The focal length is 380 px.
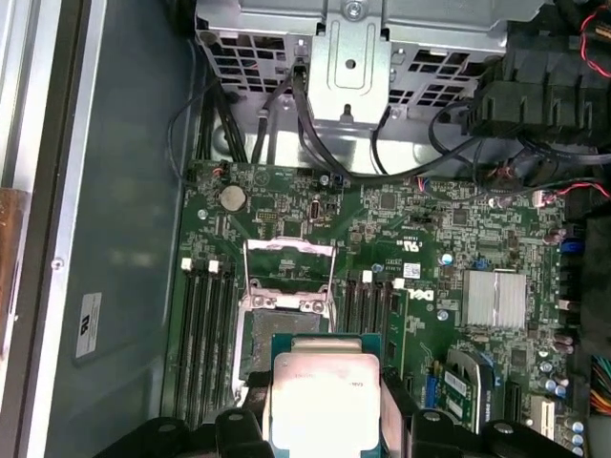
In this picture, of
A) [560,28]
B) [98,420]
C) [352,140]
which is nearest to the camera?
[98,420]

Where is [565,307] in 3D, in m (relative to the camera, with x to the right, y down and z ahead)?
(0.201, 0.057, 0.287)

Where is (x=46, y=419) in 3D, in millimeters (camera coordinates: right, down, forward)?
(-100, 72, 145)

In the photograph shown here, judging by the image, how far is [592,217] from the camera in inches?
10.72

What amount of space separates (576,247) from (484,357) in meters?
0.110

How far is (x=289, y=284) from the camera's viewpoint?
0.297m

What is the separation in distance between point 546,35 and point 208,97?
0.248 meters

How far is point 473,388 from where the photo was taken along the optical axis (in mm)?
223

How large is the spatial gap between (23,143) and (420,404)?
0.399 m

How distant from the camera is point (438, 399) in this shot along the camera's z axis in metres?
0.273

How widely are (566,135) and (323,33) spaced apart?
0.552 ft

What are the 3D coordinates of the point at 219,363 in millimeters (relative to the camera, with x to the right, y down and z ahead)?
(-64, 99, 287)

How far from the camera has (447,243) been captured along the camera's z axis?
0.981 ft

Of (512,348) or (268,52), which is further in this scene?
(512,348)

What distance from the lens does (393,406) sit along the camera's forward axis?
127mm

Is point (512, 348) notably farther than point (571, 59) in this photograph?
Yes

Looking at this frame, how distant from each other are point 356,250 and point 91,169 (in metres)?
0.193

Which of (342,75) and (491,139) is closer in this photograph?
(342,75)

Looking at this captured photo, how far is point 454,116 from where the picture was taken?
32.4 cm

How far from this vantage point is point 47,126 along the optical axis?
15.3cm

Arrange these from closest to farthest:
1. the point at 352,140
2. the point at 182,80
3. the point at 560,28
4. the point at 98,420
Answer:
1. the point at 98,420
2. the point at 560,28
3. the point at 182,80
4. the point at 352,140

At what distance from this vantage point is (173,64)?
0.261m

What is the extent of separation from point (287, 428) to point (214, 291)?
16.1 centimetres
